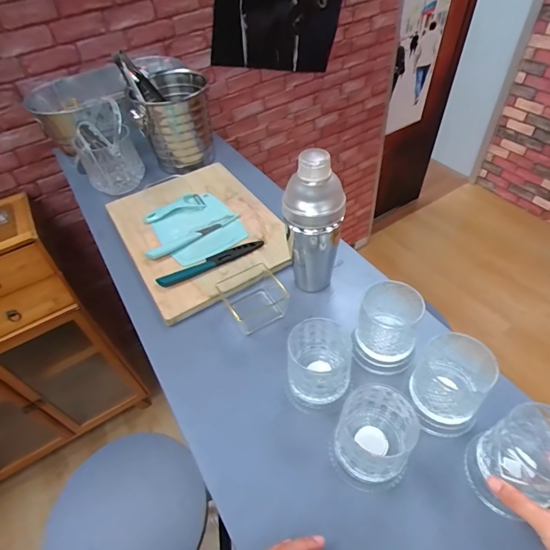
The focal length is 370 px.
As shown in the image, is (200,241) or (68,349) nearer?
(200,241)

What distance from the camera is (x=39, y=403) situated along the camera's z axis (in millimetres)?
1059

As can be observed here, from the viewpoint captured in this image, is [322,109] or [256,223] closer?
[256,223]

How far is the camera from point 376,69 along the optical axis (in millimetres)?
1468

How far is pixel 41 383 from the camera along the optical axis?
1050mm

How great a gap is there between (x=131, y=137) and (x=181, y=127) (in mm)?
124

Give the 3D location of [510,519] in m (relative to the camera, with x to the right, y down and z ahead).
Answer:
(0.242, 0.252, 0.383)

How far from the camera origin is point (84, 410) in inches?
47.76

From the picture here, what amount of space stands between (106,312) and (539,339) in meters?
1.853

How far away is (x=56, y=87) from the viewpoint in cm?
89.0

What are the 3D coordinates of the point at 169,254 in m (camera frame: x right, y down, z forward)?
(-0.184, -0.037, 0.654)

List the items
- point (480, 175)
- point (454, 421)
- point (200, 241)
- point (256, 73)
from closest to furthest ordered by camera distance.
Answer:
point (454, 421), point (200, 241), point (256, 73), point (480, 175)

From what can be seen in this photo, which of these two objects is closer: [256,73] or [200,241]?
[200,241]

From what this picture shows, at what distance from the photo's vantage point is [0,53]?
0.717m

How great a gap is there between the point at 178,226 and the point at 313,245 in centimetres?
29.1

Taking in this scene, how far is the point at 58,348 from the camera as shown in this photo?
100.3 cm

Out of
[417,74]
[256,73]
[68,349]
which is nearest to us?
[68,349]

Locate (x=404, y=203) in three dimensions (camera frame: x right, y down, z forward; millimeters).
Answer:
(796, -439, 2289)

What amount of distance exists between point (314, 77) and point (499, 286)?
1321 millimetres

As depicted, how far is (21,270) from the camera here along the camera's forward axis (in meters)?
0.840

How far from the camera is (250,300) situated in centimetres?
59.8

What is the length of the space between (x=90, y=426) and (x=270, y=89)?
4.284 feet

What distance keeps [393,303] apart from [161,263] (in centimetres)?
38.7
